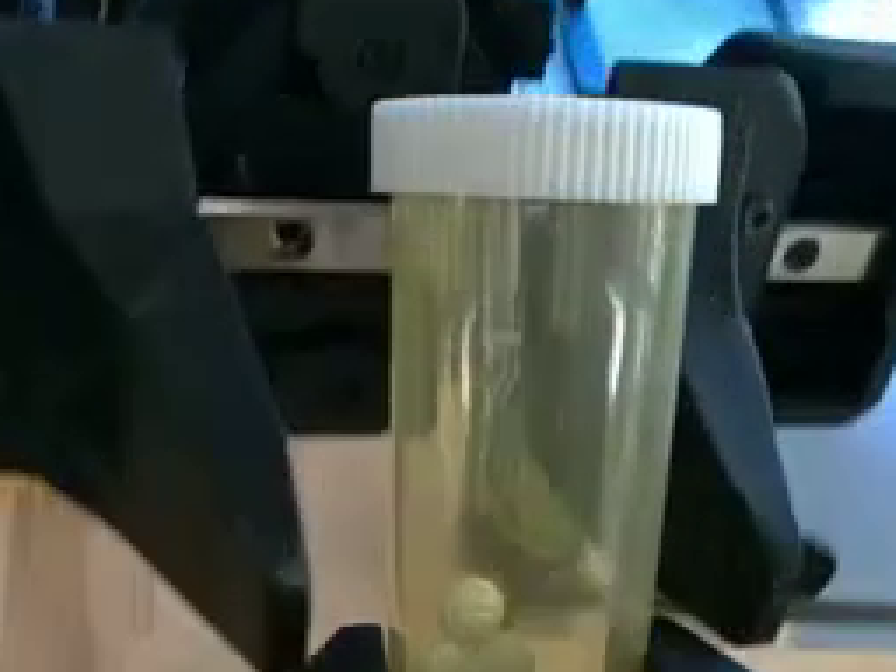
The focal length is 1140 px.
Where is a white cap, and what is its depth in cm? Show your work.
Pixel: (603, 152)
Edge pixels: (372, 143), (718, 153)
Size in the image = sqrt((718 - 372)^2 + (153 - 143)^2) = 346 px
True size ≈ 2.6 cm
Distance = focal length * true size / size in the image = 1140 * 2.6 / 346 = 8.6 cm
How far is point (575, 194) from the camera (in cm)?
8.3
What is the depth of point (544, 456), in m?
0.09
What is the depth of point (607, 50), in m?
2.62
